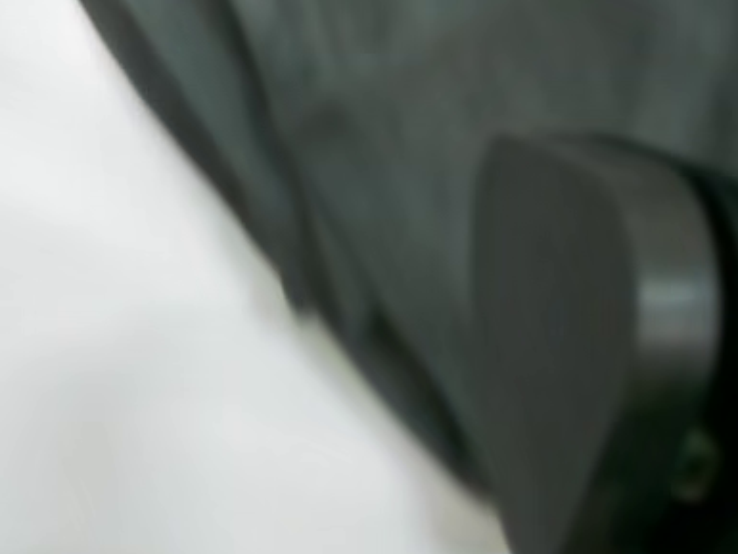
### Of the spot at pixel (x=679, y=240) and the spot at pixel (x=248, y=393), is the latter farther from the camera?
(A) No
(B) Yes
(B) Yes

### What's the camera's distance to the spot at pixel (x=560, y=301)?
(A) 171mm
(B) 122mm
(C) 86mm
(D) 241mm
(C) 86mm

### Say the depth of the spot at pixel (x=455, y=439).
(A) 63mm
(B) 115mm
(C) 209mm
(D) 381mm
(C) 209mm

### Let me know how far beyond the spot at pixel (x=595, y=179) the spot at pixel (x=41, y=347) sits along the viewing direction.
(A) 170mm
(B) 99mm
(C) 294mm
(A) 170mm

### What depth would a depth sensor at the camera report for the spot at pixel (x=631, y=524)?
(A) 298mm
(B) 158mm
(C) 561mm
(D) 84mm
(D) 84mm

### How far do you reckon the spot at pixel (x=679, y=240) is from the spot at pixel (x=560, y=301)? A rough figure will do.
13mm.

